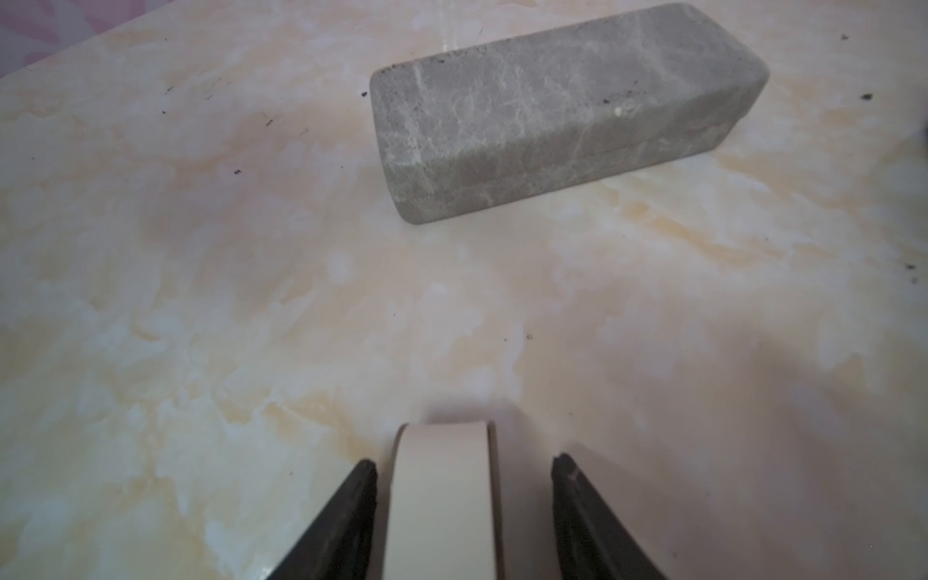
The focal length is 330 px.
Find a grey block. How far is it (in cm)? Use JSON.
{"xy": [567, 100], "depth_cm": 12.8}
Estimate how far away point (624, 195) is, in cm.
14.8
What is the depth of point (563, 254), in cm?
13.6
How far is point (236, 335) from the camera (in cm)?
13.0
